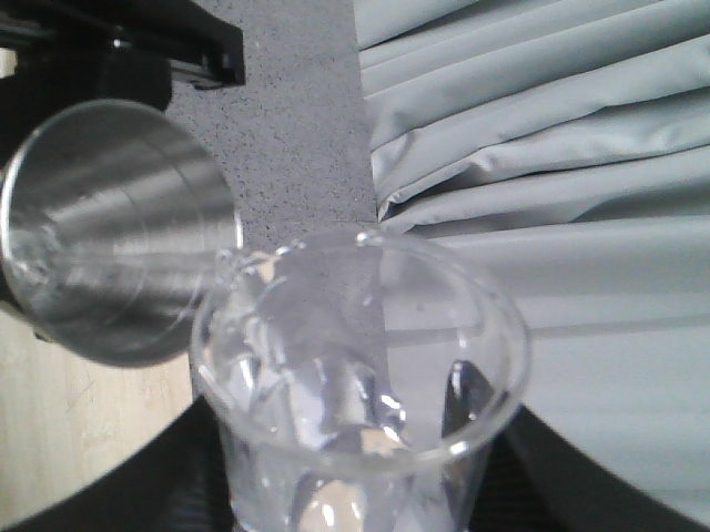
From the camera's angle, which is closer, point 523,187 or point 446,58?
point 523,187

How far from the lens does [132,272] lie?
4.63 inches

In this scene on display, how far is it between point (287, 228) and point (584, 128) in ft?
0.97

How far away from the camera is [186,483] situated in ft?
0.24

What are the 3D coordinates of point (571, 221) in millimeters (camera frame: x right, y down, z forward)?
(216, -34, 554)

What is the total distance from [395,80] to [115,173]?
56.2cm

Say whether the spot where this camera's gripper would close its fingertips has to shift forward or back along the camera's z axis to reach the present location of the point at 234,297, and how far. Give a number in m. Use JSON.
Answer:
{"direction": "back", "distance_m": 0.026}

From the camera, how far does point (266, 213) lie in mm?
470

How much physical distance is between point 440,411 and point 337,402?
0.02m

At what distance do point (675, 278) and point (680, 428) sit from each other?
0.14 m

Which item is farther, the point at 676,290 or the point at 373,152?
the point at 373,152

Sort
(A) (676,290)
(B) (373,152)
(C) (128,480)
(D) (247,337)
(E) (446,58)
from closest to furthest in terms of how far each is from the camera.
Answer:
(C) (128,480) → (D) (247,337) → (A) (676,290) → (E) (446,58) → (B) (373,152)

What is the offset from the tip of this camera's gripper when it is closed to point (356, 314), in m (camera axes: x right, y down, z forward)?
(-0.001, -0.018, 0.004)

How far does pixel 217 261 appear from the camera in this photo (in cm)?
11.6

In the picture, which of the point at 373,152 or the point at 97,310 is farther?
the point at 373,152

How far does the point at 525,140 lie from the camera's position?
547 mm

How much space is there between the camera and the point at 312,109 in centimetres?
55.4

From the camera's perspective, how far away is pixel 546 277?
574mm

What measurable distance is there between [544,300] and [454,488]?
534 mm

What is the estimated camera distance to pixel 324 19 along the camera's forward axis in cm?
59.3

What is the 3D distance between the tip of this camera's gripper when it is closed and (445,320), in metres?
0.04

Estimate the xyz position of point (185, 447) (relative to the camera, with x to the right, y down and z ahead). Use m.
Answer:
(-0.026, 0.029, 0.081)

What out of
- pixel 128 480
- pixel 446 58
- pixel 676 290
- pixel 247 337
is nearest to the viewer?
pixel 128 480

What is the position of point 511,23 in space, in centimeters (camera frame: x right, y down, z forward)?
(15.2, -23.0, 54.6)

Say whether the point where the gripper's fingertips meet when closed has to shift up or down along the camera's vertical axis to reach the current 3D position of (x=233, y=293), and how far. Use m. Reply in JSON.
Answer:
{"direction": "up", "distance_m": 0.025}

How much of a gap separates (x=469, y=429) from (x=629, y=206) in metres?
0.49

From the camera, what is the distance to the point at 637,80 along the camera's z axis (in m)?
0.50
